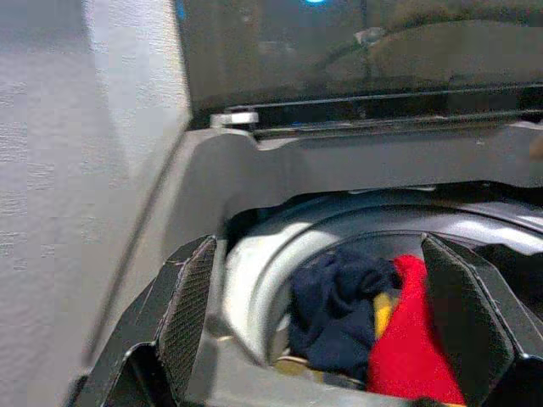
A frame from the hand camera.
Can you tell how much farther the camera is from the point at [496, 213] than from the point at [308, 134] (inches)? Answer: 2.9 inches
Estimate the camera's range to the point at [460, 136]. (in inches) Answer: 14.0 inches
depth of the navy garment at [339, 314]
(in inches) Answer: 14.9 inches
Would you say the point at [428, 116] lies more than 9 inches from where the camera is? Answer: yes
